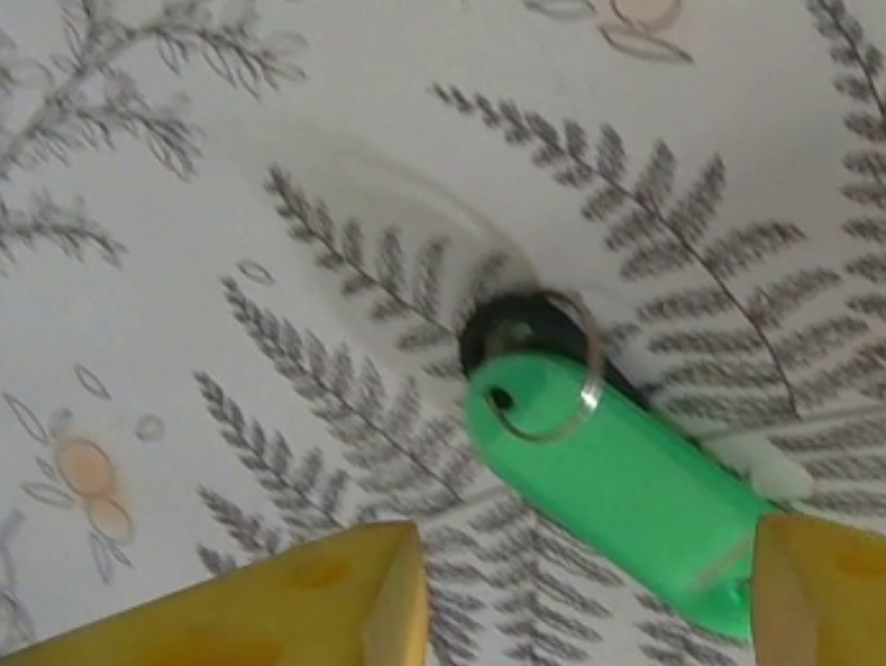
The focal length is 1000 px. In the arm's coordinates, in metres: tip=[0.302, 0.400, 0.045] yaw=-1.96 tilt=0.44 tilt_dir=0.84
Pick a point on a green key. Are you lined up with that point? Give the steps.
Green key: pixel (623, 480)
Spot straight below the gripper: (676, 441)
Error right in the picture: about -0.005 m
Error up in the picture: about -0.005 m
Picture right, in the arm's axes = (cos(yaw), sin(yaw)) = (cos(-1.96), sin(-1.96)) = (-0.379, -0.925)
Picture up, in the arm's axes = (-sin(yaw), cos(yaw)) = (0.925, -0.379)
Move = error right * picture right + error up * picture up = -0.005 * (-0.379, -0.925) + (-0.005) * (0.925, -0.379) = (-0.003, 0.007) m
New position = tip + move = (0.302, 0.400) + (-0.003, 0.007) = (0.299, 0.407) m
Length of the move = sqrt((-0.003)^2 + 0.007^2) = 0.008 m
Lined up (within 0.02 m)? 0.008 < 0.02, so yes
